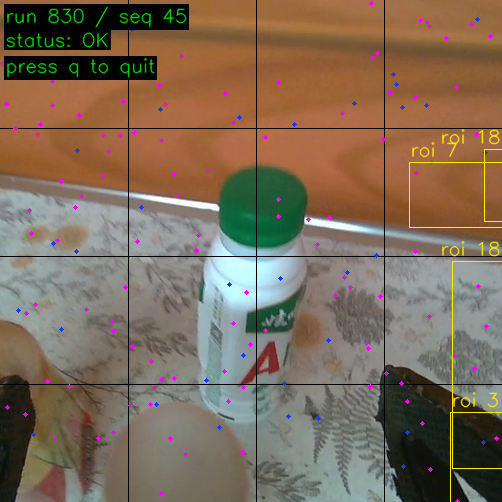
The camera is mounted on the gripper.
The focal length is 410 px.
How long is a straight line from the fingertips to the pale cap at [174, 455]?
About 2.4 centimeters from the pale cap at [174, 455].
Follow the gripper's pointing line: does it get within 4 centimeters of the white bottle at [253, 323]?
no
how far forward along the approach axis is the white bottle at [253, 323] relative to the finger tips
I'd say 10.1 centimeters.
